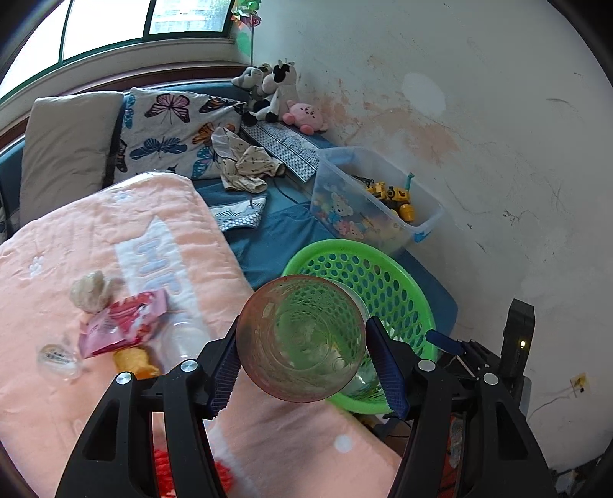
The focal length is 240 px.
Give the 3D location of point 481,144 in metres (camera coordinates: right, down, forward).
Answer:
(0.586, -0.385, 0.553)

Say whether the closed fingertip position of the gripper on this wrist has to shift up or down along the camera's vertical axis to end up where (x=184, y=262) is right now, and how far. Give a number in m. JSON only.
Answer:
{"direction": "up", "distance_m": 0.031}

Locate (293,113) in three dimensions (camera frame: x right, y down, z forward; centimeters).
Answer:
(-5.7, -67.8, 94.2)

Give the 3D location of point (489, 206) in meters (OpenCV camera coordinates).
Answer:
(0.635, -0.187, 0.617)

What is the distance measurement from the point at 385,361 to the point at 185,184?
1.442 feet

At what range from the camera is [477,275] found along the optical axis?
0.73 meters

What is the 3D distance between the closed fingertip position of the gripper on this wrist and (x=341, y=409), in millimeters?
165

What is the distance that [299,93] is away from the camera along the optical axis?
1.02m

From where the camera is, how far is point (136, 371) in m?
0.17

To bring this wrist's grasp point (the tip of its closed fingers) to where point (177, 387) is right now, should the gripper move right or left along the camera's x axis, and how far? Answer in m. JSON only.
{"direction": "left", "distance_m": 0.042}

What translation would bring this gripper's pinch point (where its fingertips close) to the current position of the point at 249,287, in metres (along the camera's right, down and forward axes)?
(-0.074, 0.001, 0.175)

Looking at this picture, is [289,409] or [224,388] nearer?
[224,388]

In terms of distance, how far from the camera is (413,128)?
2.352ft

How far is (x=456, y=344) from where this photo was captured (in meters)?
0.24

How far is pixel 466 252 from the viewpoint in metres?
0.75

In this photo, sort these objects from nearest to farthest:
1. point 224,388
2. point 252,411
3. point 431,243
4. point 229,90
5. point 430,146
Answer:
point 224,388 → point 252,411 → point 430,146 → point 431,243 → point 229,90

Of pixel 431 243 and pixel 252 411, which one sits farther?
pixel 431 243

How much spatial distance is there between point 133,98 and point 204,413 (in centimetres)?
115.4

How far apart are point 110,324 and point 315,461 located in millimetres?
259

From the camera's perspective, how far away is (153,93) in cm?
65.4

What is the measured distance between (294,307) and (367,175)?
0.96 m

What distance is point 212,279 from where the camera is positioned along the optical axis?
0.28 metres

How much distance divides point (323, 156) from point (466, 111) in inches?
21.46

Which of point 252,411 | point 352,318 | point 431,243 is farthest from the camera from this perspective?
point 431,243

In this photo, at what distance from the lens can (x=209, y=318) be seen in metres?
0.25

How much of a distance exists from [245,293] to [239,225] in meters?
0.50
